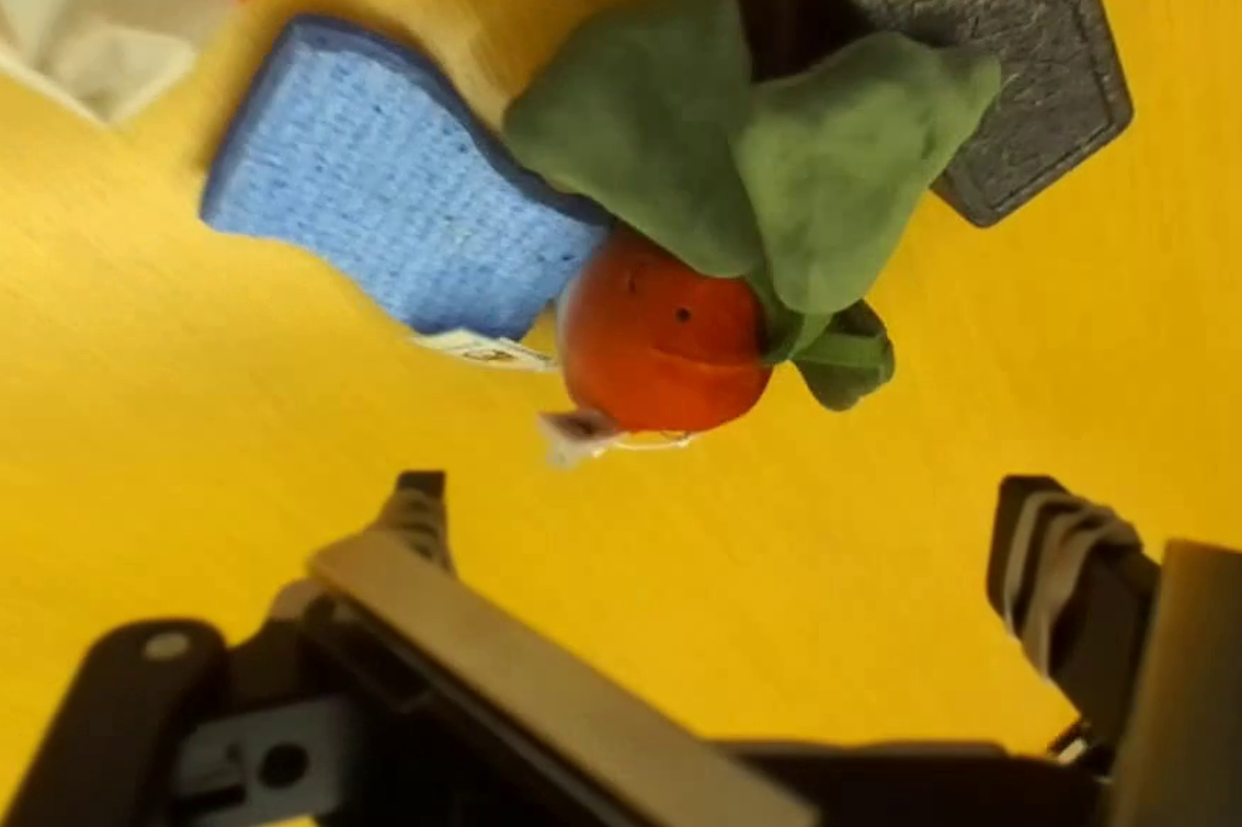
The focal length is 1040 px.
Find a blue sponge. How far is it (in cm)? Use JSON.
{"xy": [410, 181], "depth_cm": 30.4}
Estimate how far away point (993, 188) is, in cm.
28.9
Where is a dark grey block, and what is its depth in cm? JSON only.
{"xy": [986, 6], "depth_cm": 24.4}
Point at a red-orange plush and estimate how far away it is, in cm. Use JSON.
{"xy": [665, 345], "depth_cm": 29.6}
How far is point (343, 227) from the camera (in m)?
0.309
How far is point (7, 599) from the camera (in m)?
0.380
